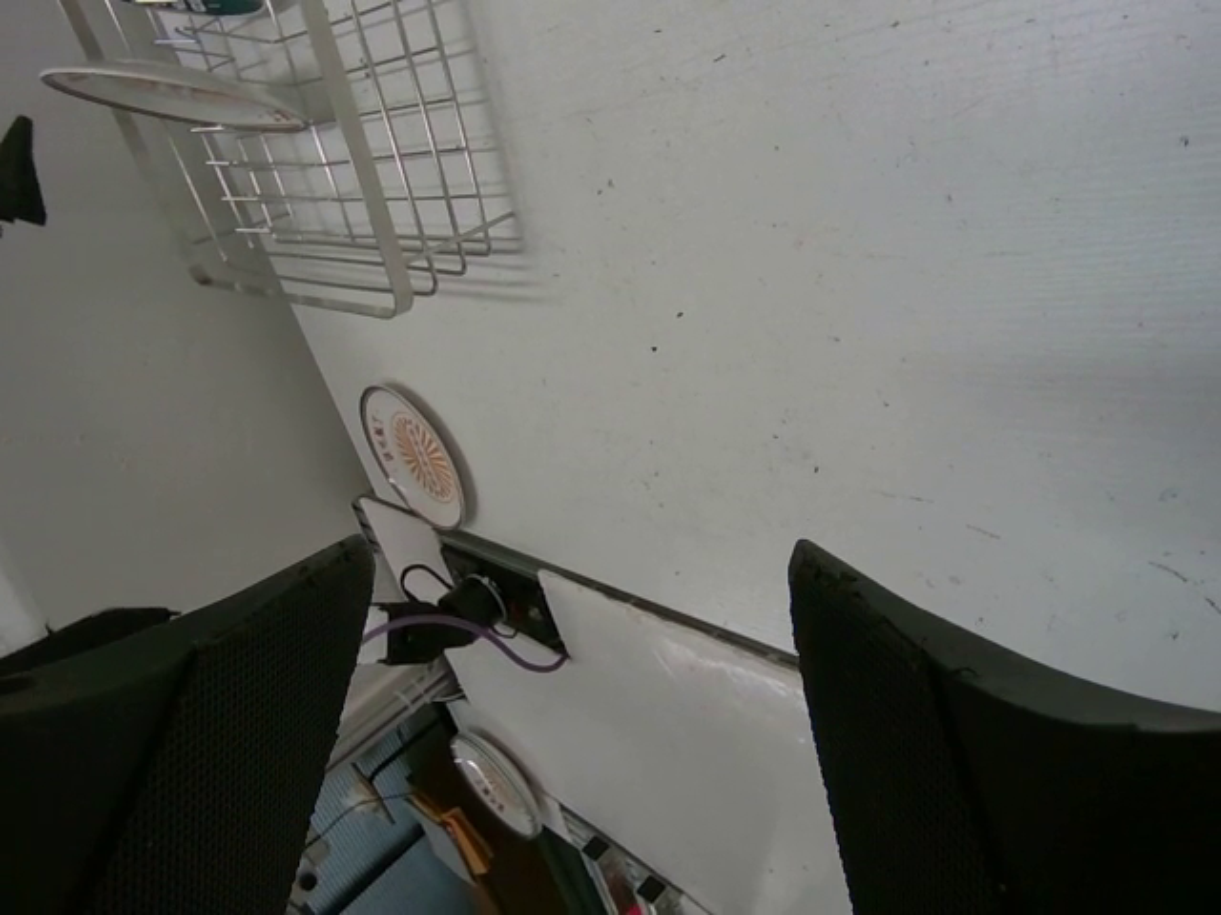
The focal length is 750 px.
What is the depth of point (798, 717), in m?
0.57
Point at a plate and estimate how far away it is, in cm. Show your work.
Pixel: (416, 466)
Opposite edges: (373, 388), (453, 527)
Size in the image = sqrt((453 - 373)**2 + (527 - 388)**2) = 160 px
Actual size ~ 17.5 cm
Depth = focal length * actual size / size in the image = 750 * 17.5 / 160 = 82.0 cm
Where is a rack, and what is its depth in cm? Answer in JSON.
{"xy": [329, 229], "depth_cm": 72.0}
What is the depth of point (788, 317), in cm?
40.4
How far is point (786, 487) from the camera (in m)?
0.47
